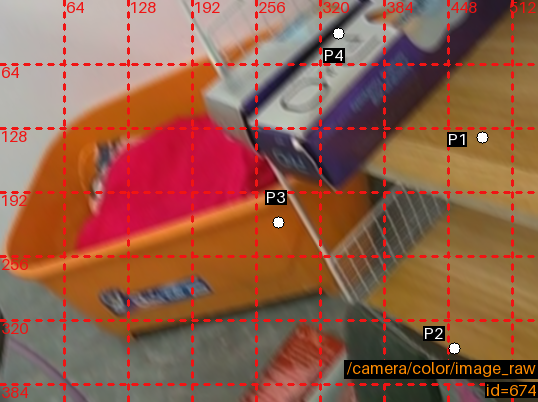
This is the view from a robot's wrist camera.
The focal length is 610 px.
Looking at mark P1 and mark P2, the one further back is mark P2.
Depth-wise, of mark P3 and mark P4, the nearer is mark P4.
